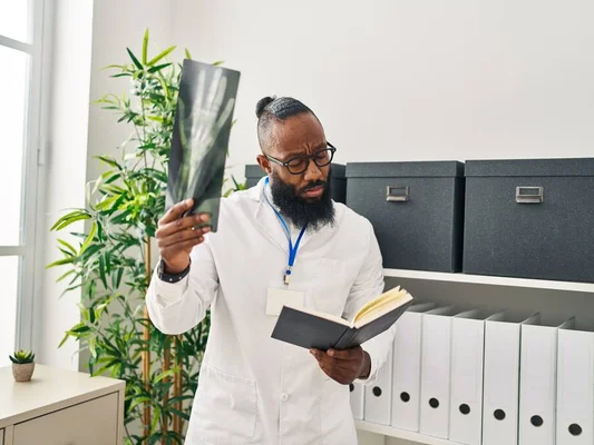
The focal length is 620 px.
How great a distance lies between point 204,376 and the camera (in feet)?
5.32

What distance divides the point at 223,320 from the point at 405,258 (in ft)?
2.13

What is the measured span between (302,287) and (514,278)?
630mm

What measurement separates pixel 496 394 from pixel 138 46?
6.63 ft

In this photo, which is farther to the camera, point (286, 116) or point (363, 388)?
point (363, 388)

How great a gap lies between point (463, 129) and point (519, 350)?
0.82 metres

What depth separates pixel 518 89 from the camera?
6.85 feet

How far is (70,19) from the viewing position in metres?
2.50

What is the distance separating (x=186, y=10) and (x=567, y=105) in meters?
1.74

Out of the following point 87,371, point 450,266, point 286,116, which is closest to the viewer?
point 286,116

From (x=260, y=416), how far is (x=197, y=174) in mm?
743

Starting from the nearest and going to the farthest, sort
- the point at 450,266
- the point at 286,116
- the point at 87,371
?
the point at 286,116, the point at 450,266, the point at 87,371

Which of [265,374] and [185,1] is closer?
[265,374]

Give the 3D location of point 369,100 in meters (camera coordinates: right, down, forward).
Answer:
(0.28, -0.47, 2.38)

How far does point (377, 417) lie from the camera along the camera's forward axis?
1.99 metres

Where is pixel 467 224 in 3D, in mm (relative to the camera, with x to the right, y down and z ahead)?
(511, 5, 1850)

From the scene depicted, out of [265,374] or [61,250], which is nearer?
[265,374]

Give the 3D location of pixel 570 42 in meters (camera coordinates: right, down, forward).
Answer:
(0.89, -0.58, 2.01)

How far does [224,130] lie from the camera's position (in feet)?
3.49

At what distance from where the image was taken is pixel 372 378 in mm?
1585

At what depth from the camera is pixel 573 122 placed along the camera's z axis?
6.56 feet

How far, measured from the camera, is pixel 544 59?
2049 millimetres

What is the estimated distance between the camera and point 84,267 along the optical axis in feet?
7.15
